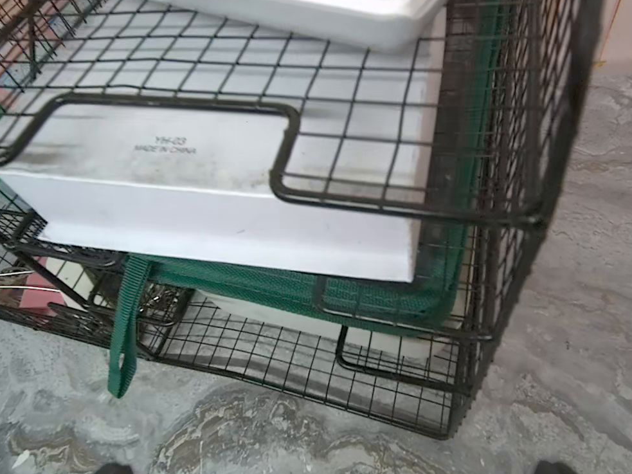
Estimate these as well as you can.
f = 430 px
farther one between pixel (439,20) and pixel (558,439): pixel (558,439)
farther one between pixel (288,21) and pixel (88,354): pixel (88,354)
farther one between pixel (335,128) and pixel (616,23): pixel (616,23)
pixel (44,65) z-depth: 18.3 centimeters
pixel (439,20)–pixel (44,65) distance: 15.8 centimeters
